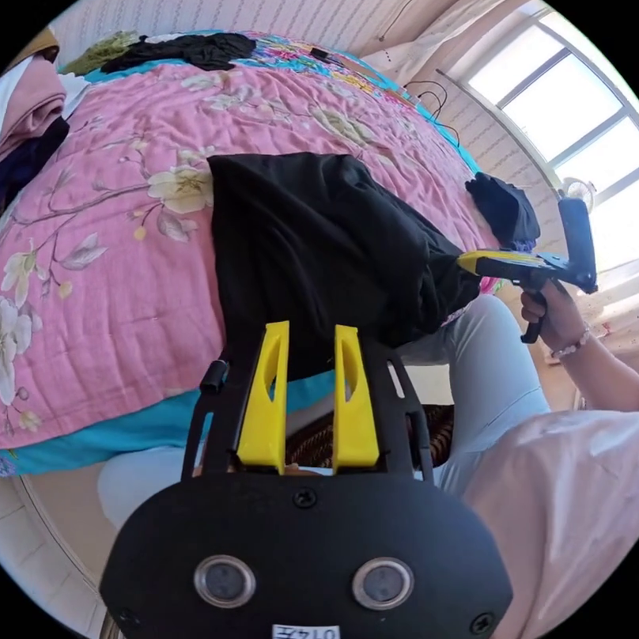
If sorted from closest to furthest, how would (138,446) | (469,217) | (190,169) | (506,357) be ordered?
(138,446), (190,169), (506,357), (469,217)

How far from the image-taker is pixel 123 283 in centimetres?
18.0

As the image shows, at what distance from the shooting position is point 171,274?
8.05 inches

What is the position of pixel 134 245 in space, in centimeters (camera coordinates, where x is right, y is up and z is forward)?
(-20.9, 8.5, 19.1)

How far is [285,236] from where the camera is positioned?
0.24m

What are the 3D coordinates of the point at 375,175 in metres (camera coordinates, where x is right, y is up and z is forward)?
(0.119, 0.304, 0.409)

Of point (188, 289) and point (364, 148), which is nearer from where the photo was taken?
point (188, 289)

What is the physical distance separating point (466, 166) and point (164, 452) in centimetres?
148.5

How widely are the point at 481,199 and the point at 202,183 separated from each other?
2.913ft

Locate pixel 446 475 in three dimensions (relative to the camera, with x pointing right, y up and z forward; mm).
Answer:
(201, -243, 264)

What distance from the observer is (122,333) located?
17.1cm

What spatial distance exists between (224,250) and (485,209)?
87.9 centimetres

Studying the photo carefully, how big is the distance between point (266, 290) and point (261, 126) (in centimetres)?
37.0

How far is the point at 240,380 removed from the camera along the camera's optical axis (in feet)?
0.27

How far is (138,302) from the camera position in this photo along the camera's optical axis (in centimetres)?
18.4

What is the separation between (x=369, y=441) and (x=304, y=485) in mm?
26

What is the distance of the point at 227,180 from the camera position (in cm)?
24.1

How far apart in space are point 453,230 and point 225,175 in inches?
19.99

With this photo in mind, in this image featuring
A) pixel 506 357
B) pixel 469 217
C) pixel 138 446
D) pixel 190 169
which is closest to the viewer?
pixel 138 446

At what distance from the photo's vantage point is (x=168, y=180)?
0.22 metres

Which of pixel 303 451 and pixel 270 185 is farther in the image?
pixel 303 451

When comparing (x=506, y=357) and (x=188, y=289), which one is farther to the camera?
(x=506, y=357)

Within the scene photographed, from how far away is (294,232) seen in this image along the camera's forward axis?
0.782ft
